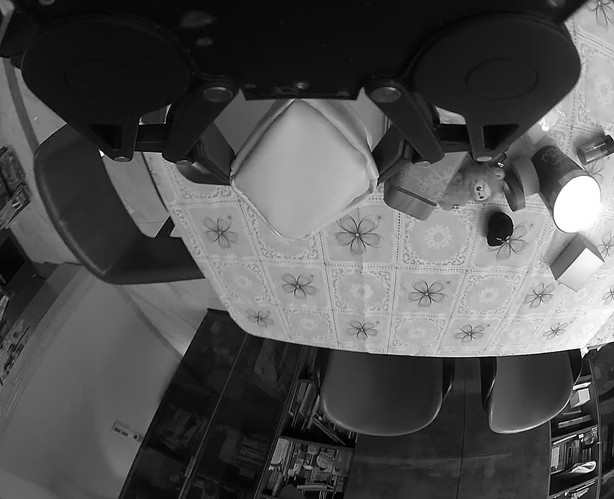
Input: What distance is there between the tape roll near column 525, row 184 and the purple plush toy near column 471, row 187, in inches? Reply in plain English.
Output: Straight-line distance, the tape roll near column 525, row 184 to the purple plush toy near column 471, row 187: 2.9 in.
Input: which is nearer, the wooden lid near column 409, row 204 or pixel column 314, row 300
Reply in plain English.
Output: Of the wooden lid near column 409, row 204 and pixel column 314, row 300, nearest the camera position is the wooden lid near column 409, row 204.
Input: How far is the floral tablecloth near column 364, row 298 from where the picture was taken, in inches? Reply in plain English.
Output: The floral tablecloth near column 364, row 298 is at a depth of 21.3 in.
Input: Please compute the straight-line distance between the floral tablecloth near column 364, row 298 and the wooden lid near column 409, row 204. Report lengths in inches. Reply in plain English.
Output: The 3D distance between the floral tablecloth near column 364, row 298 and the wooden lid near column 409, row 204 comes to 10.7 in.
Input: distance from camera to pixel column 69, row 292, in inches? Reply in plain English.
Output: The distance between the lens and pixel column 69, row 292 is 77.0 in.
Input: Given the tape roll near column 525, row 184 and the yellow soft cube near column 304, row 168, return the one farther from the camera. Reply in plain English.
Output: Between the tape roll near column 525, row 184 and the yellow soft cube near column 304, row 168, the greater distance from the camera belongs to the tape roll.
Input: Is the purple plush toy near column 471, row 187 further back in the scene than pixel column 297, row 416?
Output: no
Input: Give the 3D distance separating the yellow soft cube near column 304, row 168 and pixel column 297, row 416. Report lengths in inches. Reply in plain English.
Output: Taking depth into account, the yellow soft cube near column 304, row 168 and pixel column 297, row 416 are 69.8 in apart.
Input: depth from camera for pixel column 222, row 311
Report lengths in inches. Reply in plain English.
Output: The distance between the camera and pixel column 222, row 311 comes out to 87.1 in.
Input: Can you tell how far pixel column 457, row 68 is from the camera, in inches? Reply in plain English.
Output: The scene depth at pixel column 457, row 68 is 1.8 in.
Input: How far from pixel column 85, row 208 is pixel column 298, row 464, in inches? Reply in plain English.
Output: The distance separating pixel column 298, row 464 and pixel column 85, row 208 is roughly 63.7 in.
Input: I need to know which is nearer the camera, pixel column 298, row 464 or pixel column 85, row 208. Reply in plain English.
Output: Comparing pixel column 298, row 464 and pixel column 85, row 208, the smaller distance from the camera belongs to pixel column 85, row 208.
